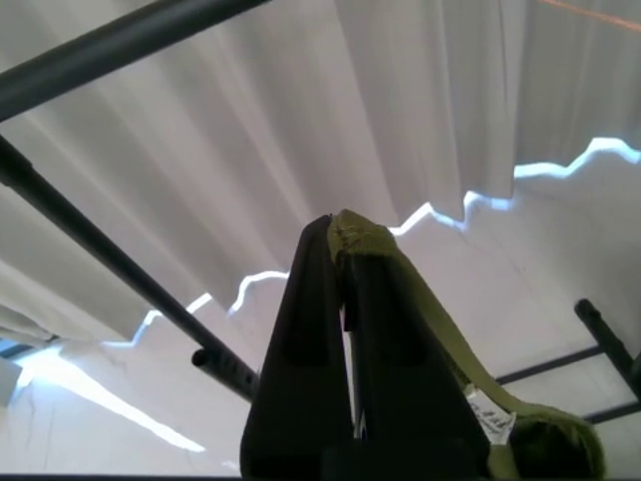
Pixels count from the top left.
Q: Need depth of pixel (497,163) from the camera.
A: 1.32 meters
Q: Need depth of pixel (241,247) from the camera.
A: 1.41 meters
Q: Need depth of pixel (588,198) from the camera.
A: 1.36 meters
